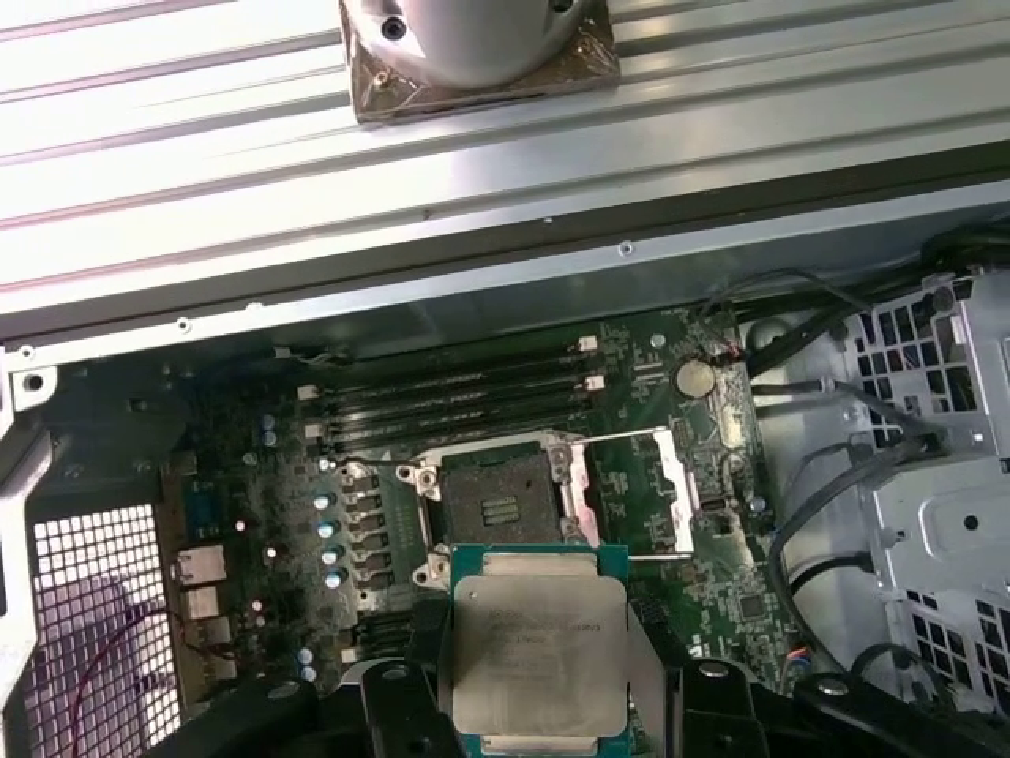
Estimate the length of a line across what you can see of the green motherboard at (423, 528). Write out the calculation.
Physical span ≈ 28.2 cm
Endpoints: (226, 550), (765, 490)
Span in the image = √((765 - 226)² + (550 - 490)²) = 542 px
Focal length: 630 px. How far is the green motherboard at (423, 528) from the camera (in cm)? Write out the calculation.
Depth = focal length · physical span / span in the image = 630 · 28.2 / 542 = 32.8 cm
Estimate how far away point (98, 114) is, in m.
0.375
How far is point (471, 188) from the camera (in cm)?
36.8
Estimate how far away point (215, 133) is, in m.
0.375
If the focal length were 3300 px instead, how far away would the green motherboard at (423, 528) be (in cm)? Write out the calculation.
Depth = focal length · physical span / span in the image = 3300 · 28.2 / 542 = 171.7 cm
